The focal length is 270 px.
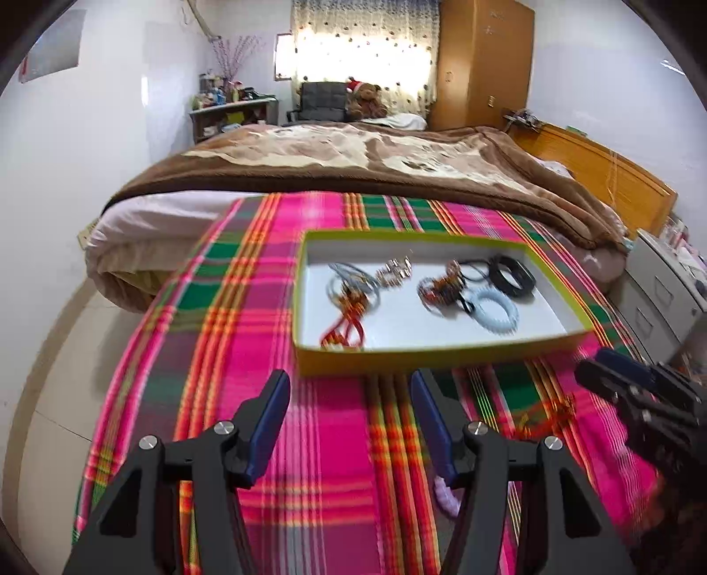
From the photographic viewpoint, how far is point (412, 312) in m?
0.230

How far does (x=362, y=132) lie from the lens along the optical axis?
1.270 meters

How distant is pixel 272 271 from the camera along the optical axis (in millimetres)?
263

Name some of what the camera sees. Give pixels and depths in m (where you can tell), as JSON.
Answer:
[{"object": "teddy bear", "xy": [366, 95], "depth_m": 1.902}, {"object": "curtain", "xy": [363, 48]}, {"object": "dark chair", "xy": [320, 102], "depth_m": 1.916}, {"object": "tall wooden wardrobe", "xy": [481, 66]}, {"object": "wide bed", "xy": [353, 168]}, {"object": "wooden headboard", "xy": [596, 173]}]

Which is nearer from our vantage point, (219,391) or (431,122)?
(219,391)

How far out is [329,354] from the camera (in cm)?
16.0

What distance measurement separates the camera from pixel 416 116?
2.004m

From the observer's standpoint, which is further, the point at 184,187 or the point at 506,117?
the point at 506,117

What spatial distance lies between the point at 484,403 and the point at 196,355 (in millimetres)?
217

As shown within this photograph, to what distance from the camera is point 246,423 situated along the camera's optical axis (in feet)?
0.274

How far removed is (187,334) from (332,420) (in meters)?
0.137

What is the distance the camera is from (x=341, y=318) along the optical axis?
21.3cm

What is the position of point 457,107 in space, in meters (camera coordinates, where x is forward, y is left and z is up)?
(1.574, -0.839, 1.523)

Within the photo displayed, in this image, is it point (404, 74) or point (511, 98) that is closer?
point (511, 98)

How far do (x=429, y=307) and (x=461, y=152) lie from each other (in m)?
1.416

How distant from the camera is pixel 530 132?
1314 mm

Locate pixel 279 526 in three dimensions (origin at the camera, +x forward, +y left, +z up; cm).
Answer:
(10.6, 3.8, -11.9)

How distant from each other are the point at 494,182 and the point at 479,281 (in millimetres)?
782
